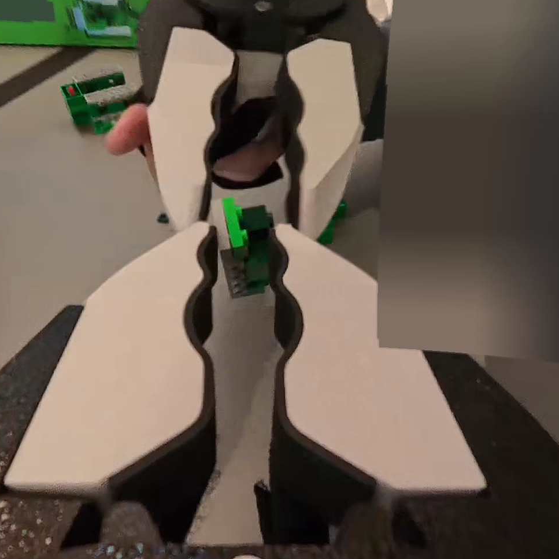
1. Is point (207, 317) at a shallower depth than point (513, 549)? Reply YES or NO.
NO
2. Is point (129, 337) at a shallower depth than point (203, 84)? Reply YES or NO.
YES
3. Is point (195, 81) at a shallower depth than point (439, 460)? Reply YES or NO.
NO
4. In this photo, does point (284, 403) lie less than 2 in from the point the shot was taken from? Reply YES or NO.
NO
